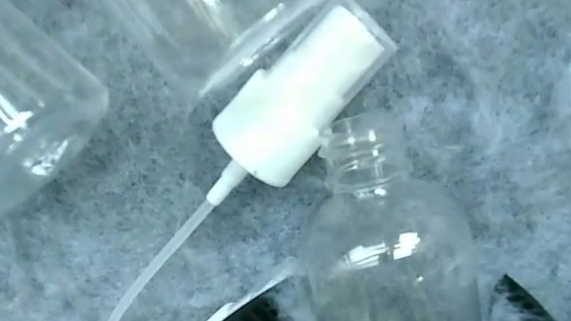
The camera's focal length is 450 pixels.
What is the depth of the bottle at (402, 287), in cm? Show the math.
Physical size ≈ 4.2 cm
Edges: (311, 299), (475, 279)
Size in the image = √((475 − 311)² + (299 − 279)²) = 165 px
Depth = focal length × physical size ÷ size in the image = 450 × 4.2 ÷ 165 = 11.5 cm
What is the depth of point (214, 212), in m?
0.126
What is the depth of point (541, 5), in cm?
9.7
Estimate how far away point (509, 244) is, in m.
0.122
